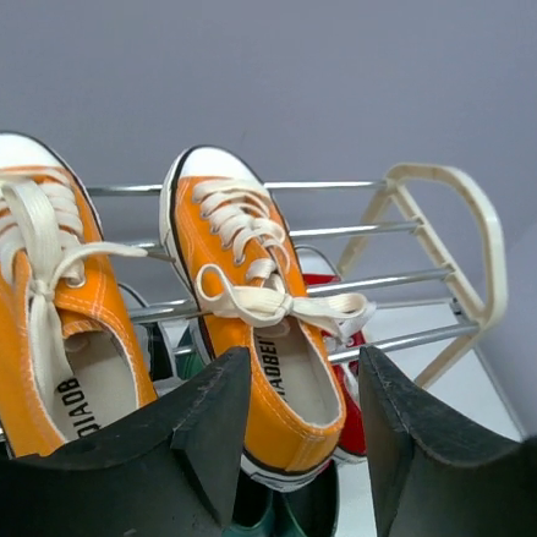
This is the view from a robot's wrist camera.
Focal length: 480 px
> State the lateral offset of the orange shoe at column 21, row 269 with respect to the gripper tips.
12.6 cm to the left.
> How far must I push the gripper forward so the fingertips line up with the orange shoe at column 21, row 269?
Roughly 6.0 cm ahead of the tips.
